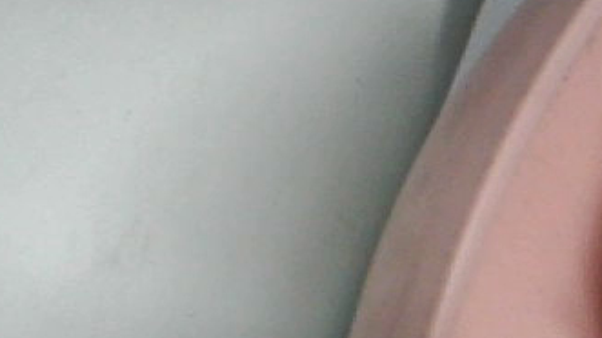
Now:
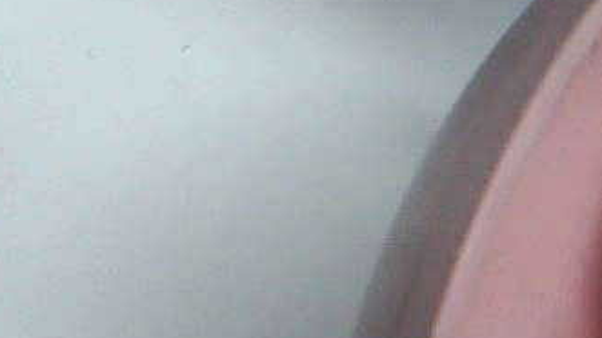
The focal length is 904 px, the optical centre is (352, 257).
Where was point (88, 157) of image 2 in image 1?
out of view
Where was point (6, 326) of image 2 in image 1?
out of view
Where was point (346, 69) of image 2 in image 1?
out of view
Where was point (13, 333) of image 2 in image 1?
out of view
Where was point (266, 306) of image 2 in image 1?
out of view
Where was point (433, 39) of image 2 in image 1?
out of view
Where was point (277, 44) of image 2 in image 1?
out of view
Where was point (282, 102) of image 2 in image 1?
out of view
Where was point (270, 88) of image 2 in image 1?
out of view
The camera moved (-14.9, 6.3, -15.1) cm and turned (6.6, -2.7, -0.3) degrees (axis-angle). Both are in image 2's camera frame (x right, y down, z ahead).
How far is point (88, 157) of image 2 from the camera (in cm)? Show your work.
Match in image 1: out of view, so can't triangulate
Depth by eye ≈ 22.5 cm
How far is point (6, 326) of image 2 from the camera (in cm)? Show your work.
Match in image 1: out of view, so can't triangulate
Depth by eye ≈ 21.8 cm
